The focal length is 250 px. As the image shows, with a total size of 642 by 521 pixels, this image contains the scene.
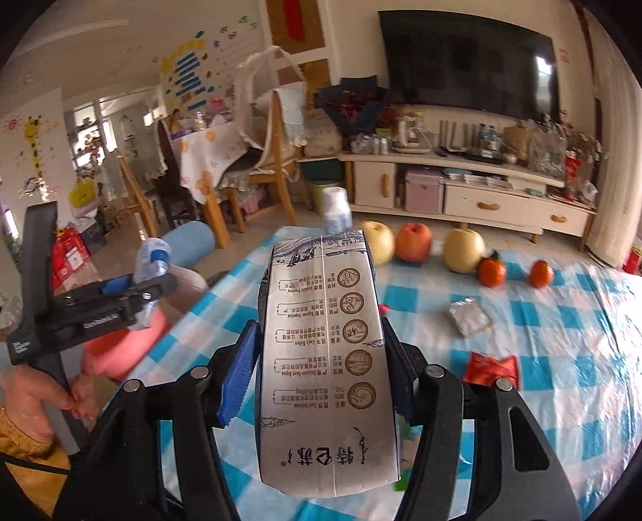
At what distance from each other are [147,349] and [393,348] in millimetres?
414

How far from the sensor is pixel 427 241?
0.410 metres

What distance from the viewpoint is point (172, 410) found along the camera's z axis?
0.054 meters

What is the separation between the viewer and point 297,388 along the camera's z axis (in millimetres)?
89

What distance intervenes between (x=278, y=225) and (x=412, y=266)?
4.553 ft

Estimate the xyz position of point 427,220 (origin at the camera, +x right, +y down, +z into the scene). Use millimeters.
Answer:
(706, -264, 1446)

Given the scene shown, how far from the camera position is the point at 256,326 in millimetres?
106

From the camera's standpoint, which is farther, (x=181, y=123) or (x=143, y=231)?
(x=143, y=231)

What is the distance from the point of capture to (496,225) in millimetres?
1180

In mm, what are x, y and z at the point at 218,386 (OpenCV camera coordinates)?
(-33, 42, 69)

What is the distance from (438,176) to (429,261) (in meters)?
1.011

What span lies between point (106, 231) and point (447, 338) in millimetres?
3736

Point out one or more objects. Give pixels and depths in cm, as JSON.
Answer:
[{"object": "grey milk carton", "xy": [325, 361], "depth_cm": 9.6}, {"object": "smaller red wrapper", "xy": [492, 369], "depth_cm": 21.4}, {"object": "white bottle", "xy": [337, 211], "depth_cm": 42.7}]

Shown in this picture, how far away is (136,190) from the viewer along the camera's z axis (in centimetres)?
137.1

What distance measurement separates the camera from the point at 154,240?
0.703 ft

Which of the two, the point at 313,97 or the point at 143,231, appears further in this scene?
the point at 143,231

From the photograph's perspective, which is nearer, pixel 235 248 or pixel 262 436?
pixel 262 436

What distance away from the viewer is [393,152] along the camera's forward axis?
1304 millimetres
